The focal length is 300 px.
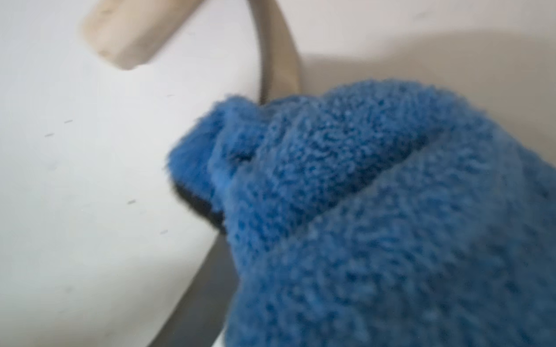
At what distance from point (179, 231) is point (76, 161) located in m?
0.065

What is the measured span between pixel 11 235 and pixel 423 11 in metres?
0.212

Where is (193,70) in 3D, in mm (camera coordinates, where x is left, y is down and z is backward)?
(38, -44, -134)

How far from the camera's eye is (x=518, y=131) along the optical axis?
0.095m

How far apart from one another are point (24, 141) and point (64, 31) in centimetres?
5.6

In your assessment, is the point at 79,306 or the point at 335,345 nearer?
the point at 335,345

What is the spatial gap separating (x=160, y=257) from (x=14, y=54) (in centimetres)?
13.5

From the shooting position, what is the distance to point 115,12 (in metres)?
0.121

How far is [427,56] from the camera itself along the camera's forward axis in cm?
10.4

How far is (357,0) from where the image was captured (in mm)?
112

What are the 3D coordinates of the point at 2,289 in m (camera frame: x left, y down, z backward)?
(0.131, 0.051, -0.160)

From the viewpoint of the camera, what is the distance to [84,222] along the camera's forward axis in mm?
147

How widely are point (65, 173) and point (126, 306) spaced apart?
2.63 inches

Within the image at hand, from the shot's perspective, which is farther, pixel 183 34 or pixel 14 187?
pixel 14 187

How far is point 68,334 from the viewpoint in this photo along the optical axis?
14.7cm

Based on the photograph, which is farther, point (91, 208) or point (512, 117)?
point (91, 208)

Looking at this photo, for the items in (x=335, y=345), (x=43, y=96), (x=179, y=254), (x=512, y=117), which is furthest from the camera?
(x=43, y=96)

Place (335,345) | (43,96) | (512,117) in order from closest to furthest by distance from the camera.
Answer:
(335,345) → (512,117) → (43,96)

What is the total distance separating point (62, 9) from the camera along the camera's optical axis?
159mm

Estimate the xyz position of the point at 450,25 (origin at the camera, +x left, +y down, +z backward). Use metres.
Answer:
(-0.065, -0.052, -0.102)

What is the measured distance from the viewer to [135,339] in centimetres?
13.6

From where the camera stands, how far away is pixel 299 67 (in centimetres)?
11.7
